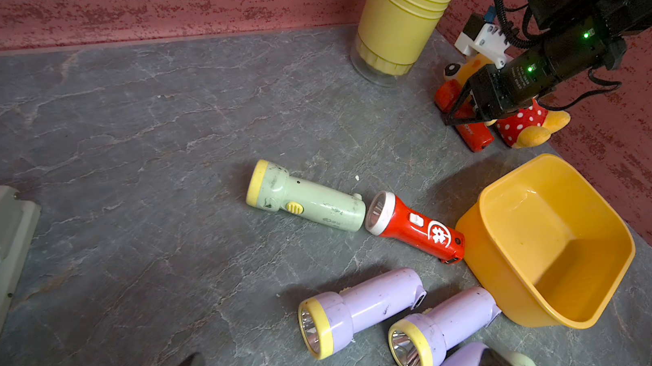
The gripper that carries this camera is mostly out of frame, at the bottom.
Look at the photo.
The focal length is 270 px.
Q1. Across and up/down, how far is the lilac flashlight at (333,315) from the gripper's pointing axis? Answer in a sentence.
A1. The sideways and vertical offset from the gripper's axis to the lilac flashlight at (333,315) is 7 mm left and 79 mm down.

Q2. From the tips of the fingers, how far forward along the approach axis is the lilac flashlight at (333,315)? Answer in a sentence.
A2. The along-axis distance from the fingertips to the lilac flashlight at (333,315) works out to 95 mm.

